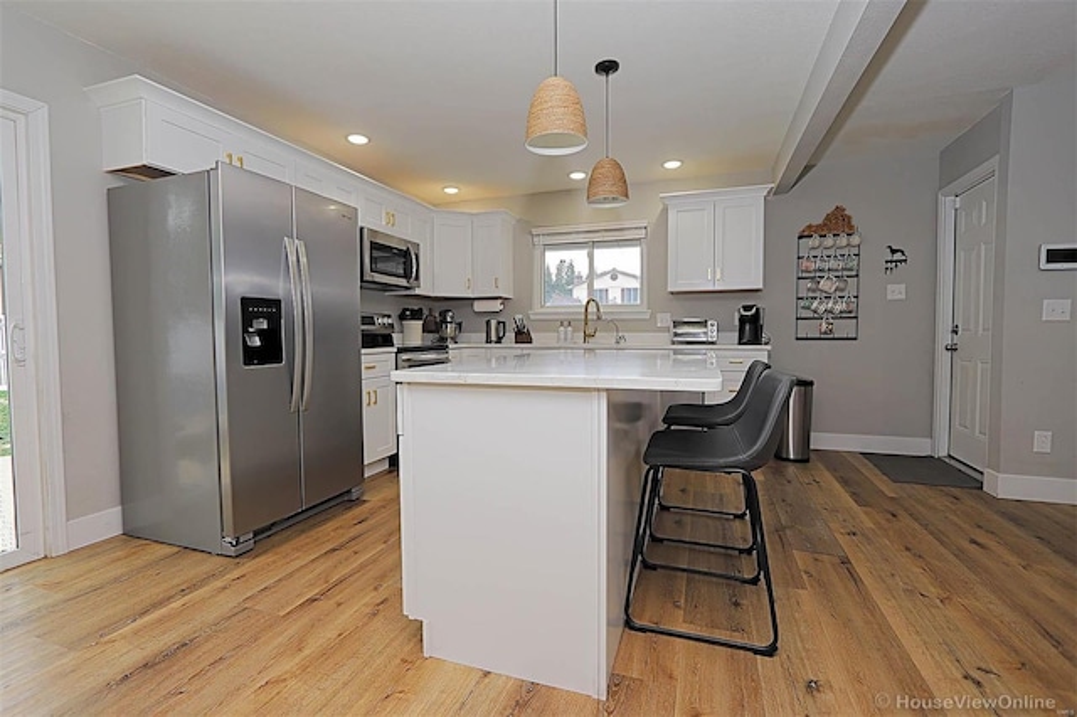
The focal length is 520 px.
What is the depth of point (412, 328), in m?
4.910
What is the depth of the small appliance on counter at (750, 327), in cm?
448.8
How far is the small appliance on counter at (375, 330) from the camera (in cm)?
423.8
